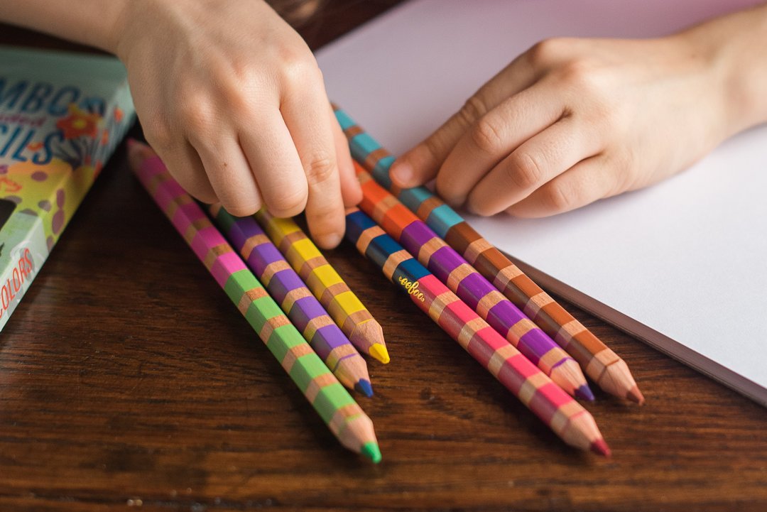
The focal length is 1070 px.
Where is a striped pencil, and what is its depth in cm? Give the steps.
Position in the image: (257, 307)
Opposite edges: (131, 141), (379, 461)
Span in pixels = sqrt((379 - 131)^2 + (461 - 141)^2) = 405 px
True span: about 13.5 cm
Distance = focal length * true span / span in pixels = 1070 * 13.5 / 405 = 35.7 cm
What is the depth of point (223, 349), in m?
0.361
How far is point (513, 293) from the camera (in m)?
0.362
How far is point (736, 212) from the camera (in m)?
0.400
